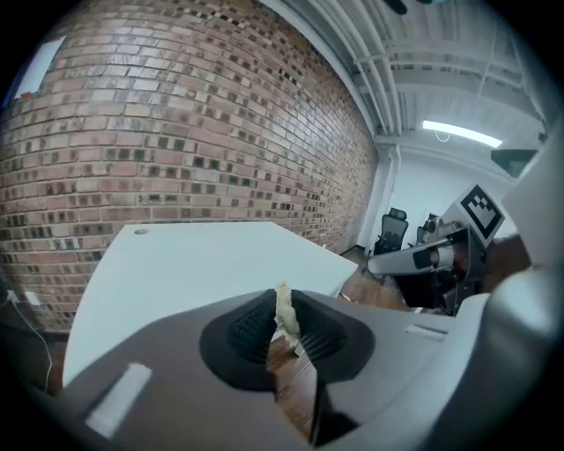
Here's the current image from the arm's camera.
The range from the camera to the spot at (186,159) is 47cm.
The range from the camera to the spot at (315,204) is 124cm.
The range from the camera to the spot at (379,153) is 254cm.
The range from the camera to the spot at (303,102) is 76cm.
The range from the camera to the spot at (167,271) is 25cm.
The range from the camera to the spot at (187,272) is 27cm.
